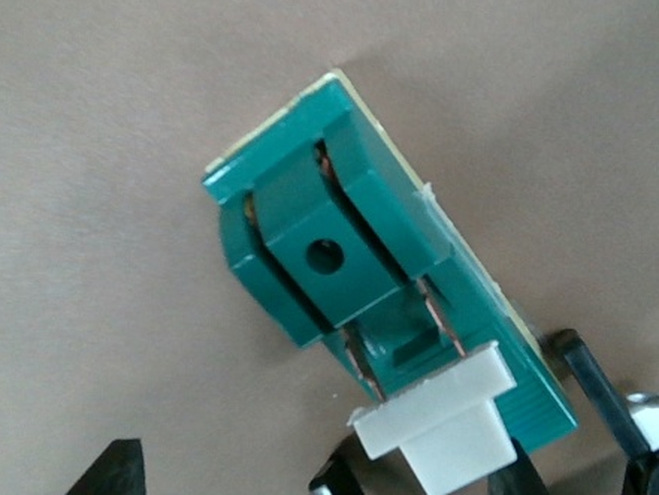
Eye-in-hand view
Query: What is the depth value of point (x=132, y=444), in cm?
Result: 14.6
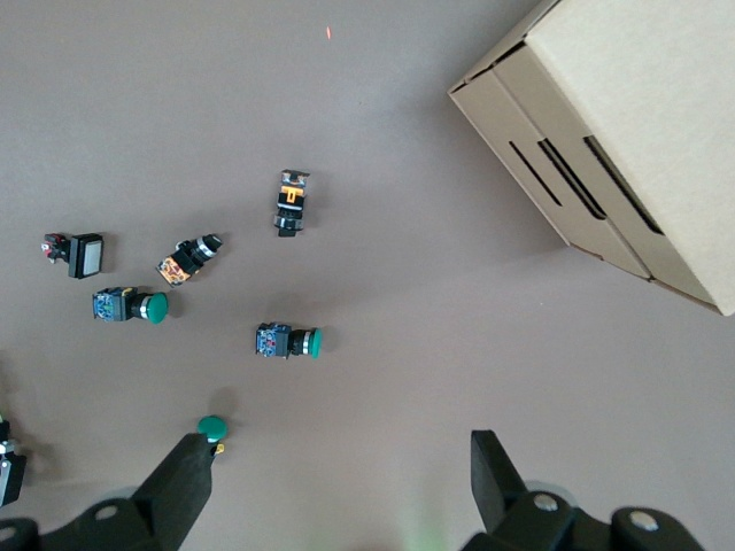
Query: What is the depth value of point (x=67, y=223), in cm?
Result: 53.2
